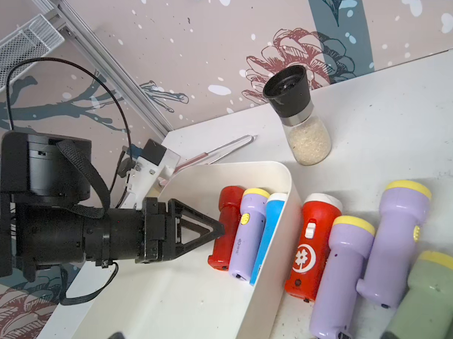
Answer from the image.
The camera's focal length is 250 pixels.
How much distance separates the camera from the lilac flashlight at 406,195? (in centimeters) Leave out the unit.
25.4
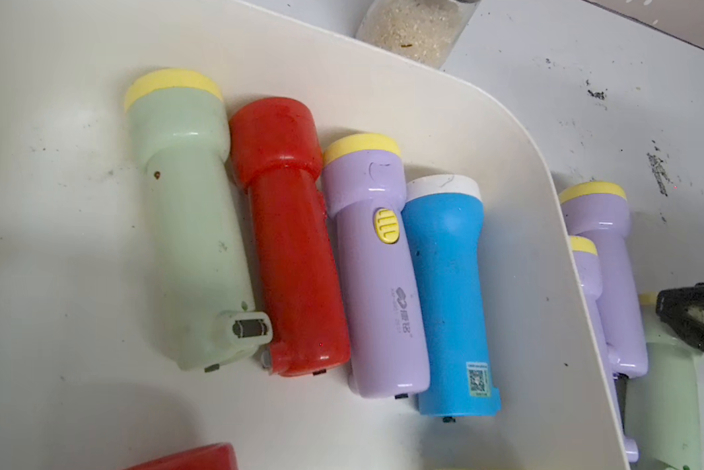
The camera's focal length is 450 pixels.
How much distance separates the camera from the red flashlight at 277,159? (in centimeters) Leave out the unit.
20.8
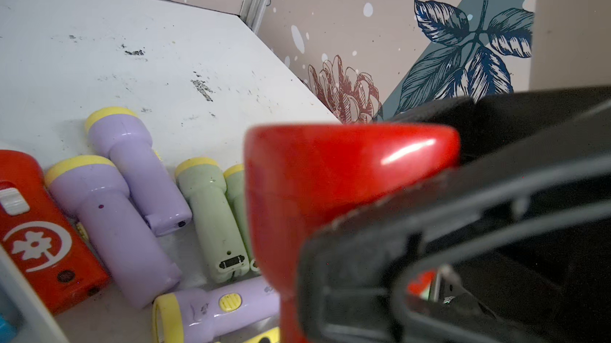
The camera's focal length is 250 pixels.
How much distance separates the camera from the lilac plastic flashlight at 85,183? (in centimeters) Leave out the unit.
18.6
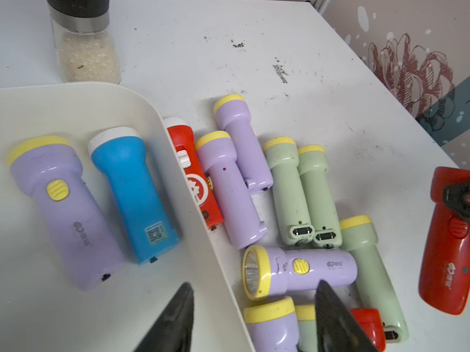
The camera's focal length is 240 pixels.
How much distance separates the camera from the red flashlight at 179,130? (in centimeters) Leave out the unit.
25.6
